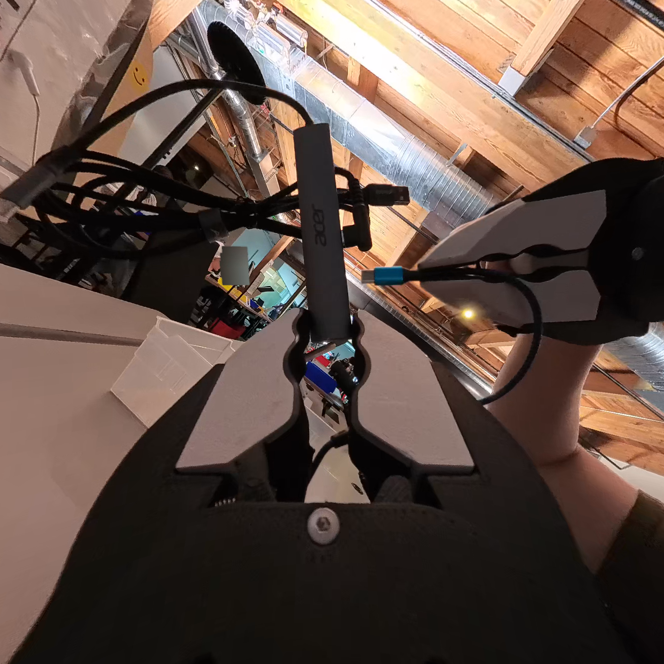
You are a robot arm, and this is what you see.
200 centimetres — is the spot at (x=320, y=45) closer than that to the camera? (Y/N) N
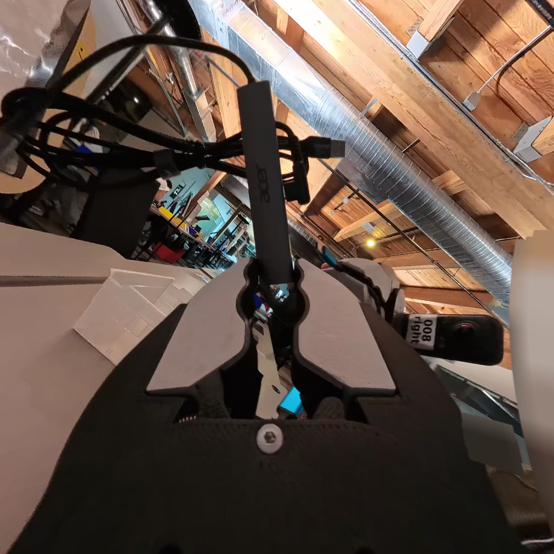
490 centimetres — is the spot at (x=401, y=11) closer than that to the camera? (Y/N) Y
